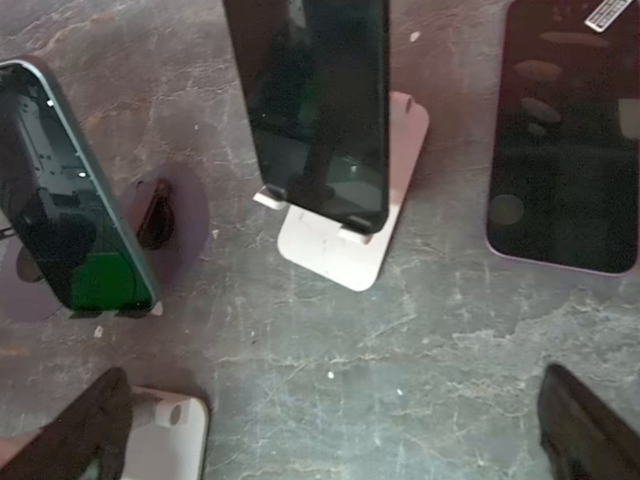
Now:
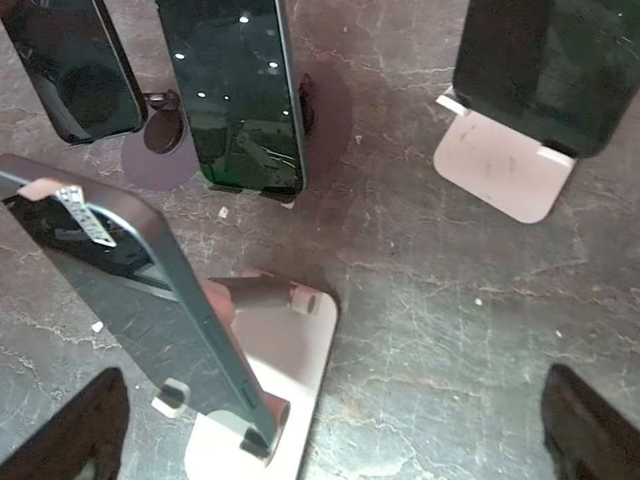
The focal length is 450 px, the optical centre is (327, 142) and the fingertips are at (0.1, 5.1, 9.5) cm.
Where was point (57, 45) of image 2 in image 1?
out of view
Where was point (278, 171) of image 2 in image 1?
[128, 287]
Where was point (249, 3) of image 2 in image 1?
[52, 149]
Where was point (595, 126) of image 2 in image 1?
[377, 199]
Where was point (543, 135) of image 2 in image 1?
[341, 215]
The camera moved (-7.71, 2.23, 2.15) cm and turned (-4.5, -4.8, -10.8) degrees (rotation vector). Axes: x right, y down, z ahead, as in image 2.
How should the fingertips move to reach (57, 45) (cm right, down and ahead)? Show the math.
In image 1: out of view, so can't triangulate
Estimated depth ≈ 26.2 cm
Right of the camera ≈ -15.7 cm
Down from the camera ≈ -5.2 cm
Offset = (right, down, depth) - fingertips = (-15.7, -5.2, 26.2) - (0.1, 5.1, 9.5) = (-15.8, -10.3, 16.7) cm
Between the fingers? no
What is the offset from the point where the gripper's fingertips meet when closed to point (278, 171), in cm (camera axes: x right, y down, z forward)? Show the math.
In image 1: (128, 287)
Lens distortion: small
With the camera's turn undone = (128, 287) rotated by (4.5, 4.8, 10.8) degrees = (156, 211)
Parallax in x = 156 - 278 = -122 px
Pixels from centre = 156 - 327 = -171 px
Depth = (focal length · move right - pixels from centre · move ahead) / parallax = (450 · (-7.71) - (-171) · 2.15) / (-122) = (-3469.5 - (-367.65)) / (-122) = -3101.85 / (-122) = 25.4 cm
Right of the camera ≈ -2.7 cm
Down from the camera ≈ 1.5 cm
Offset = (right, down, depth) - fingertips = (-2.7, 1.5, 25.4) - (0.1, 5.1, 9.5) = (-2.8, -3.6, 15.9) cm
Between the fingers? no
